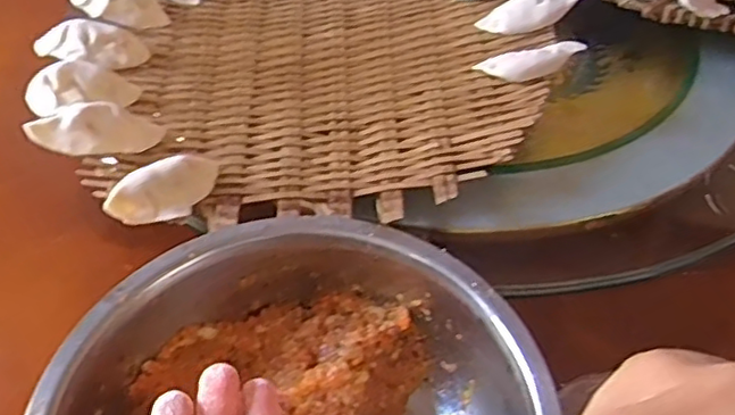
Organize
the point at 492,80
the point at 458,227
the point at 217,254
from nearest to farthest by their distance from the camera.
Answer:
1. the point at 217,254
2. the point at 458,227
3. the point at 492,80

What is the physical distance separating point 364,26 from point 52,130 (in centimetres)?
27.6

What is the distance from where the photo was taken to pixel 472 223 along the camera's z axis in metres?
0.465

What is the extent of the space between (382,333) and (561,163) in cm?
19.7

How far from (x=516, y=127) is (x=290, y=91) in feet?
0.573

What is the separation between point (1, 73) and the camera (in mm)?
623

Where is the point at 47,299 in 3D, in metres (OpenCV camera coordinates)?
(-0.214, 0.061, 0.456)

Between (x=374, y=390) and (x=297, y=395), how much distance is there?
0.163 feet

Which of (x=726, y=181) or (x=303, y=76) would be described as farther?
(x=303, y=76)

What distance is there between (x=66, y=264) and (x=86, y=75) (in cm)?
13.3

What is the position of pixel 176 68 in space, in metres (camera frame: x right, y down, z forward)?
(-0.150, -0.109, 0.534)

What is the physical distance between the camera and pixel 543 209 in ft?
1.595

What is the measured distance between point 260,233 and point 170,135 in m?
0.135

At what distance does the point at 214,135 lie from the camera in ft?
1.582

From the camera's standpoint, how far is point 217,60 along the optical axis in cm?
55.3

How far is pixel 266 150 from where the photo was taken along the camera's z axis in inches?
18.68

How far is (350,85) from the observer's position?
0.532 m

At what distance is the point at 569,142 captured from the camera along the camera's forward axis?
21.21 inches

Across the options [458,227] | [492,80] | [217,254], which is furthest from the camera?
[492,80]

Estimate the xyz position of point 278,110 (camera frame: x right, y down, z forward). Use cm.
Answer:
(-6.6, -7.2, 50.8)

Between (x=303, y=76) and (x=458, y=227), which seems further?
(x=303, y=76)

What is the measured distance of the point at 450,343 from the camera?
0.386m

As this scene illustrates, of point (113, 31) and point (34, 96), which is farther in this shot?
point (113, 31)
